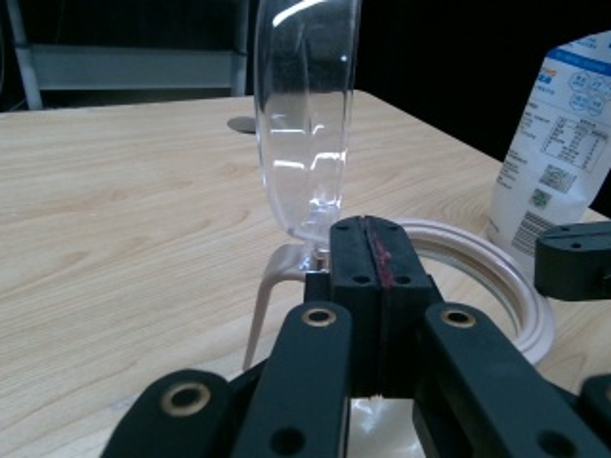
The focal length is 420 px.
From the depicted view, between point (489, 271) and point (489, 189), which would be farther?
point (489, 189)

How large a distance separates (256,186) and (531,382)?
1.060ft

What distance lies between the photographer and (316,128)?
0.378 ft

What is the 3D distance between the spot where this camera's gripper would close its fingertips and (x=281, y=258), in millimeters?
46

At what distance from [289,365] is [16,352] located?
20.2 cm

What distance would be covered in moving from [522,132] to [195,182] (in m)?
0.26

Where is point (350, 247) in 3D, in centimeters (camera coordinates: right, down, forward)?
(1.0, 0.4, 9.5)

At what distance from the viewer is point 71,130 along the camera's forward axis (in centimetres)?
39.2

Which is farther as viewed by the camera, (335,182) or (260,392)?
(335,182)

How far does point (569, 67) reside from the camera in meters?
0.28

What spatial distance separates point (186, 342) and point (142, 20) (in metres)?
1.58

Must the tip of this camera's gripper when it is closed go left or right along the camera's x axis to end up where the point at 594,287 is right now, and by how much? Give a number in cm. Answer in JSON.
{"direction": "right", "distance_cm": 8.5}

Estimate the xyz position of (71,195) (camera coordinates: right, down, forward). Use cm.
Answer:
(-17.2, -2.5, 31.2)

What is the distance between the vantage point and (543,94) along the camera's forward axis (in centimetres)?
29.2

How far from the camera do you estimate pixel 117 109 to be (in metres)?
0.45

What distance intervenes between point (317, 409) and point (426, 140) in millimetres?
513

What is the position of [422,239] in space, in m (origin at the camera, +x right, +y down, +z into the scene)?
(0.051, 0.005, 0.178)

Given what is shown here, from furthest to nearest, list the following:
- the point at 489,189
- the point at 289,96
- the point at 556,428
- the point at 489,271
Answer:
the point at 489,189 > the point at 489,271 > the point at 289,96 > the point at 556,428

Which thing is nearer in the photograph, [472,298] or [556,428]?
[556,428]

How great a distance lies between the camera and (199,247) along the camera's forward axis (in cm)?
28.7

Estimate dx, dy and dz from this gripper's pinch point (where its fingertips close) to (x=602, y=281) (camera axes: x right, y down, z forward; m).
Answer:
(0.086, 0.010, 0.021)

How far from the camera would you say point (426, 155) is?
1.586ft

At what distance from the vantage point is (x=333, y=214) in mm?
126

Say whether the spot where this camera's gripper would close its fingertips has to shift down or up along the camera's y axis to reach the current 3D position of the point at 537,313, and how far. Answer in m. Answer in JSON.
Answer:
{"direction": "down", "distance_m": 0.023}

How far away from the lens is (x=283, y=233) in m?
0.32

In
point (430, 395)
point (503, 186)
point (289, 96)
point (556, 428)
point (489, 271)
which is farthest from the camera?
point (503, 186)

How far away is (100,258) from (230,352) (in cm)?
10.8
